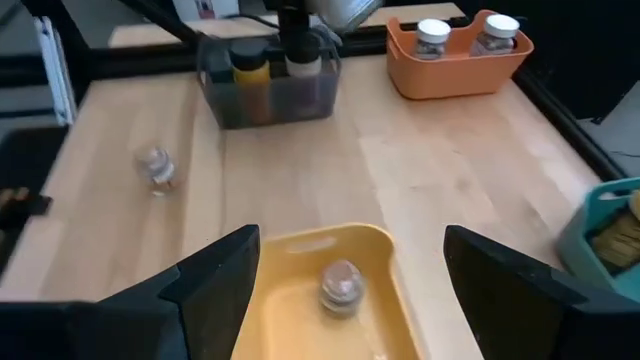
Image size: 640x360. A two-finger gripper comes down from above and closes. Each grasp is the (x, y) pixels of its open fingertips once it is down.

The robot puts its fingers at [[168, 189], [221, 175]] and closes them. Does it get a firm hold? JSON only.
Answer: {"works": false, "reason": "misses"}

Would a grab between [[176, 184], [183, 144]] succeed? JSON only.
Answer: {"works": false, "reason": "slips"}

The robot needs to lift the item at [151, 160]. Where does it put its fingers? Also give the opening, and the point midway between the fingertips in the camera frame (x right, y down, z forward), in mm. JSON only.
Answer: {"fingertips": [[142, 190], [172, 154]], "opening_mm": 61, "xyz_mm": [-200, -12, 394]}

